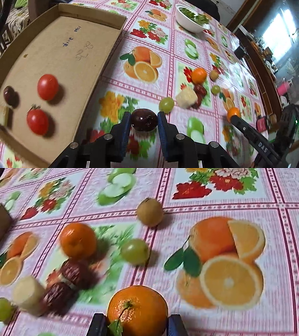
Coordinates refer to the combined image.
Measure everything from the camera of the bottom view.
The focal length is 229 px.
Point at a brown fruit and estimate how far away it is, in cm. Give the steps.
Pixel: (150, 212)
Edge pixels: (140, 202), (161, 223)
Size in the image = sqrt((161 - 140)^2 + (223 - 202)^2) = 30 px
Physical size ≈ 2.6 cm
Distance = focal length * physical size / size in the image = 229 * 2.6 / 30 = 19.8 cm
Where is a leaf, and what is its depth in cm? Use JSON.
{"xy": [116, 331], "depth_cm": 11.2}
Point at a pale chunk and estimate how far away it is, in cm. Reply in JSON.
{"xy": [28, 291], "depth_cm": 18.5}
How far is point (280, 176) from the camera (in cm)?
19.8
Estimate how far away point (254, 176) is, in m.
0.211
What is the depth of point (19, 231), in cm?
30.7
